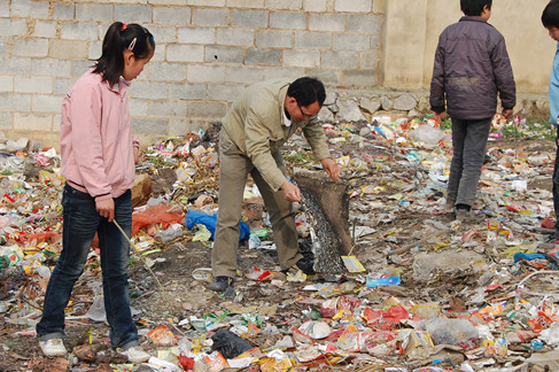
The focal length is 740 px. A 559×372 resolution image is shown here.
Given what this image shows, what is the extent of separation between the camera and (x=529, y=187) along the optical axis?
777cm

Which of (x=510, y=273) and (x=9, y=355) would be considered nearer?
(x=9, y=355)

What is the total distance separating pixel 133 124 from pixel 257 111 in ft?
17.1

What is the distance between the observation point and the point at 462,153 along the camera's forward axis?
6307mm

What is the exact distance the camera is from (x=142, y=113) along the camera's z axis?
379 inches

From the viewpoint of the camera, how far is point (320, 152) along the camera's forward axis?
17.4 feet

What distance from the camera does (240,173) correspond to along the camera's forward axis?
511 cm

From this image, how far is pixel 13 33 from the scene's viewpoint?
939 centimetres

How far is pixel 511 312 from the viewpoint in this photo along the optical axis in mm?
4633

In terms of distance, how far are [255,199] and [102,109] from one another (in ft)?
12.1

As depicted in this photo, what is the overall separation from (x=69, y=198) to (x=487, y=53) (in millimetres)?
3637

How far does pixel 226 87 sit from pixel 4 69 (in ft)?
9.59

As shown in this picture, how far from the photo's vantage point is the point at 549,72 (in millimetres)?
10223

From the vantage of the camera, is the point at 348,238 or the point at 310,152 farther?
the point at 310,152

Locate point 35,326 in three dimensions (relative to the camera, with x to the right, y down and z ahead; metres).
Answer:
(-1.55, 0.89, 4.66)

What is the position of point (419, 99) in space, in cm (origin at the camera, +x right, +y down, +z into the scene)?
(183, -114, 982)

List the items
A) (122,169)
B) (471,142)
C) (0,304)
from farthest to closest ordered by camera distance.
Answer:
(471,142) > (0,304) > (122,169)

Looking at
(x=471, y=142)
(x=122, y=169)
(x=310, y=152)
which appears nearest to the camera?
(x=122, y=169)

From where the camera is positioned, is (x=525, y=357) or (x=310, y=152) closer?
(x=525, y=357)

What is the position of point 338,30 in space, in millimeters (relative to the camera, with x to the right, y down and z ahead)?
(759, -2024, 9642)

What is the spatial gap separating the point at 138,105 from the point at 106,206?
235 inches

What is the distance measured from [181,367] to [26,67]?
258 inches

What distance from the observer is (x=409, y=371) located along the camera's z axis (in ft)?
12.9
